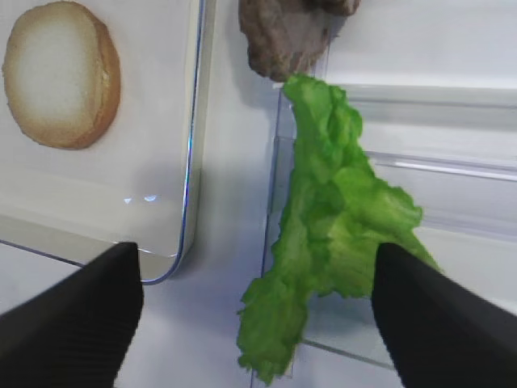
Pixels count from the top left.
| alignment offset from the gripper axis to the frilly green lettuce at (331, 210) | 2.5 centimeters right, 0.9 centimeters up |
| axial distance tip to the frilly green lettuce at (331, 210) | 1.7 centimeters |
